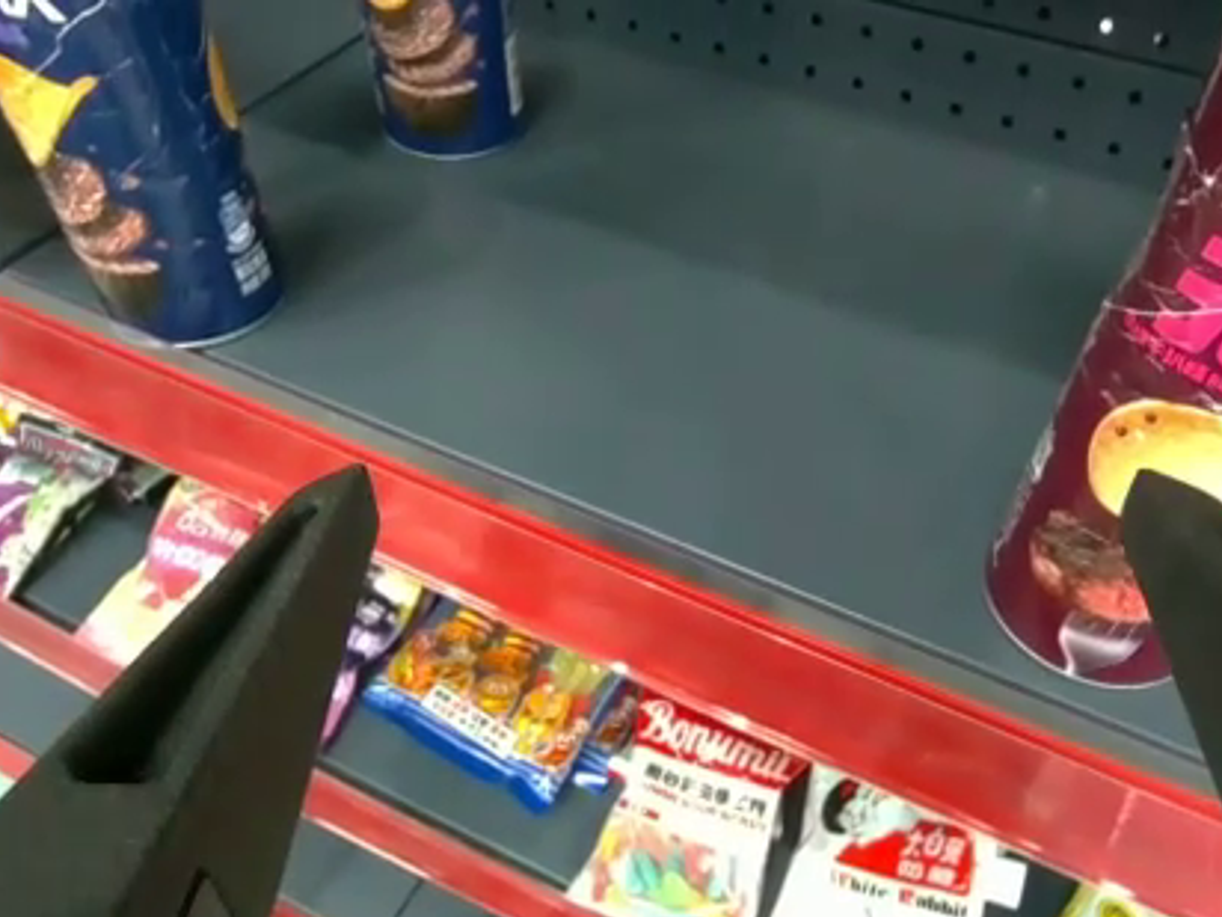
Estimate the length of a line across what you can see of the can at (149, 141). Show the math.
True size ~ 6.4 cm
Edge pixels: (45, 190), (233, 103)
Size in pixels = sqrt((233 - 45)**2 + (190 - 103)**2) = 207 px
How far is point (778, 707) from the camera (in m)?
0.30
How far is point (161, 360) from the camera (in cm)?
35.3
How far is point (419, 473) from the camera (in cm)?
32.6
